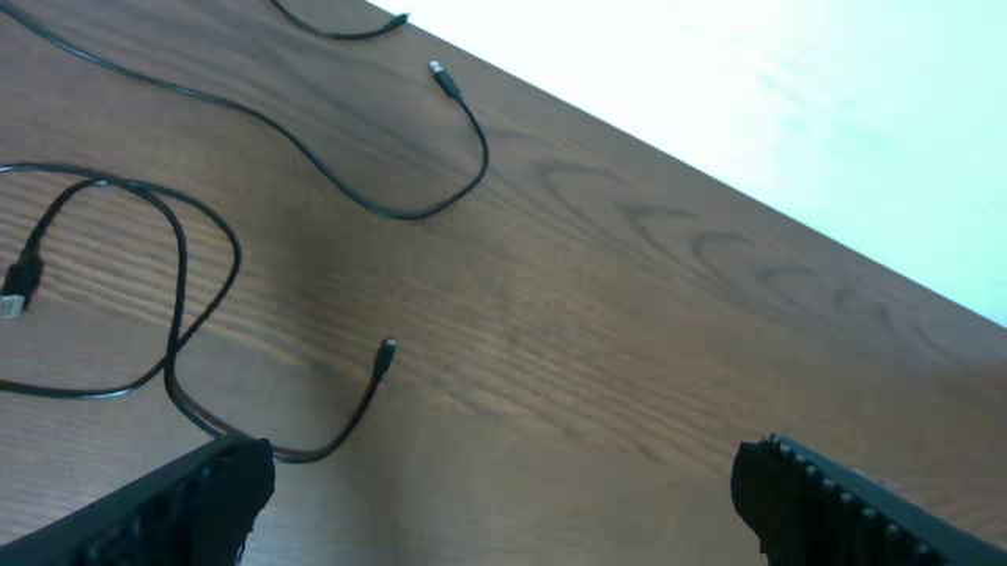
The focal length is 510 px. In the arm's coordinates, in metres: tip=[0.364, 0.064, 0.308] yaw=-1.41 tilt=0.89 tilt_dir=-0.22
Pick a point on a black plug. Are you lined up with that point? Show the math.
Black plug: at (22, 280)
Spot straight below the gripper: (318, 466)
Error right in the image: about -0.196 m
Error up in the image: about 0.110 m
Image right, in the arm's axes = (cos(yaw), sin(yaw)) = (cos(-1.41), sin(-1.41)) = (0.160, -0.987)
Image up, in the arm's axes = (-sin(yaw), cos(yaw)) = (0.987, 0.160)
Move = error right * image right + error up * image up = -0.196 * (0.160, -0.987) + 0.110 * (0.987, 0.160) = (0.077, 0.211) m
Goal = tip + move = (0.364, 0.064) + (0.077, 0.211) = (0.441, 0.275) m
Distance to move = sqrt(0.077^2 + 0.211^2) = 0.225 m
Lined up (within 0.02 m)? 0.225 >= 0.02, so no
